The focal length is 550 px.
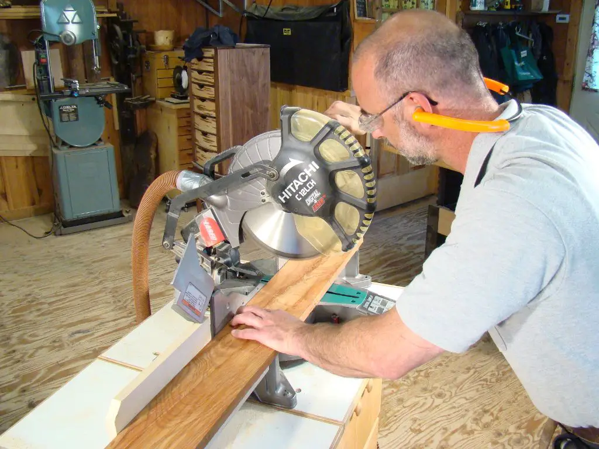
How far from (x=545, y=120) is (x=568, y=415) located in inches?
22.4

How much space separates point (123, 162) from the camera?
15.6 ft

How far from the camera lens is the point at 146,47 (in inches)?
179

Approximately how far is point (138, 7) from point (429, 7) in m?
2.31

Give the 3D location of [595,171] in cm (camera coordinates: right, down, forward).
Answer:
(52, -9, 98)

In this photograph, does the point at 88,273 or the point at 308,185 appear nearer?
the point at 308,185

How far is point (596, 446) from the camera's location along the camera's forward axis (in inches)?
44.2

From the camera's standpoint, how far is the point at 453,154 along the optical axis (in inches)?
44.6

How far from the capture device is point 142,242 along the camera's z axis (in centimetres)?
143

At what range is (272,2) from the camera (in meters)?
4.49

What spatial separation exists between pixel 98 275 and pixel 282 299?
225 cm

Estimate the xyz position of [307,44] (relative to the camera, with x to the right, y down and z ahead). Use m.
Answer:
(0.06, -1.34, 4.11)

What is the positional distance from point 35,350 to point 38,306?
0.45 meters

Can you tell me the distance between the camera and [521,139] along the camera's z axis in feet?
3.19

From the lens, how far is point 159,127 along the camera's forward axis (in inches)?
180

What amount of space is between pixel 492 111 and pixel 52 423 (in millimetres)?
1191

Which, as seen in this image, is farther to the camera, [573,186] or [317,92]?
[317,92]

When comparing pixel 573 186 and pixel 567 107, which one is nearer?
pixel 573 186

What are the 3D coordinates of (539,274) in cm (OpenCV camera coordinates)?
(37, 8, 86)

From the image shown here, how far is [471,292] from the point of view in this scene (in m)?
0.87

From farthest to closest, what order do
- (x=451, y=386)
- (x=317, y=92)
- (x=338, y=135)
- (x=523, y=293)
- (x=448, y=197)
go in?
(x=317, y=92) > (x=448, y=197) > (x=451, y=386) > (x=338, y=135) > (x=523, y=293)

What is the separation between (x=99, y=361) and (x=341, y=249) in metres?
0.76

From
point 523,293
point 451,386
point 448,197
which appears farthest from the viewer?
point 448,197
